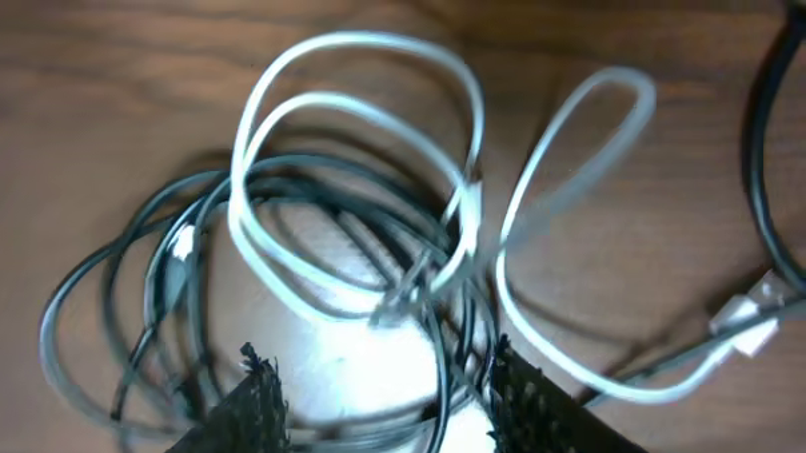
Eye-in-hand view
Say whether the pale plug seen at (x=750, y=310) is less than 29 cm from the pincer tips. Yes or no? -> Yes.
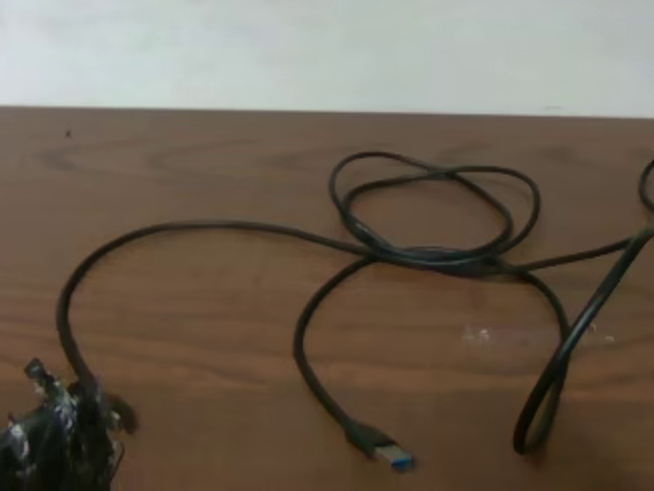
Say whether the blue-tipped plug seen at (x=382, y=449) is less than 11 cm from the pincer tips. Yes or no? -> No.
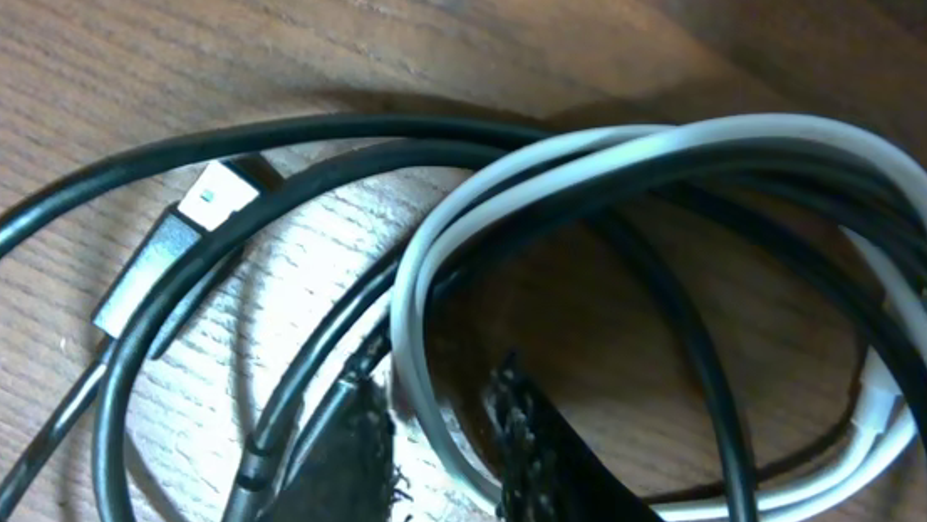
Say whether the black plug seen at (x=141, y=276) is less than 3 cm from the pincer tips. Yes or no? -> No.
